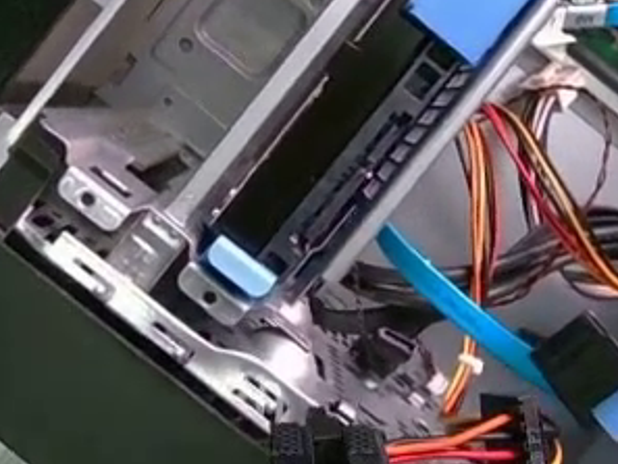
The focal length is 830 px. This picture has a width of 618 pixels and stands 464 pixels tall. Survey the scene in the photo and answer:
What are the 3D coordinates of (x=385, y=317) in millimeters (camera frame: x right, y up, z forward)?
(27, -29, 293)

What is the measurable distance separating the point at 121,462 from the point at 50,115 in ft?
0.279

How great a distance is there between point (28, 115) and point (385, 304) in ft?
0.501

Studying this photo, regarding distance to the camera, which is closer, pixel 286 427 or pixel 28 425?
pixel 286 427

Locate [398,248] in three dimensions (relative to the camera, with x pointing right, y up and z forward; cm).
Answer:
(2.6, -0.4, 24.5)

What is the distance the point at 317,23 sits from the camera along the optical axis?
188 mm

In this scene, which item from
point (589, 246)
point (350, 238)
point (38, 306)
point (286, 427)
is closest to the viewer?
point (286, 427)

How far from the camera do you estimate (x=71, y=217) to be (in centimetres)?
19.1

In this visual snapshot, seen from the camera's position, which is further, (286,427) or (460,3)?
(460,3)

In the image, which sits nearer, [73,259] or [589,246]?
[73,259]

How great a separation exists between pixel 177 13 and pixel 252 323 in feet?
0.550

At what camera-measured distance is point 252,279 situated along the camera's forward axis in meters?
0.189

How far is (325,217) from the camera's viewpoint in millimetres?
198

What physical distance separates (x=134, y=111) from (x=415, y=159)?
16.0cm

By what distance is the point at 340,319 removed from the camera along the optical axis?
298 millimetres

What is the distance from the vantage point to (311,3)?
338mm

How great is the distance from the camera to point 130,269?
199 mm

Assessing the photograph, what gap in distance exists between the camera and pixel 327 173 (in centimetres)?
19.4

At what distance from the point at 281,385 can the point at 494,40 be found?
92mm

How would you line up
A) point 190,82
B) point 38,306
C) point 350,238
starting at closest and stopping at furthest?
point 38,306
point 350,238
point 190,82

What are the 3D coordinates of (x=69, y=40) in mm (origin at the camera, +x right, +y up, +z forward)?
(-52, 42, 175)

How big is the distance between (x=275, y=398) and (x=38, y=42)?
9.4 centimetres

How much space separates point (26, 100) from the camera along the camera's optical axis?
17.8 cm
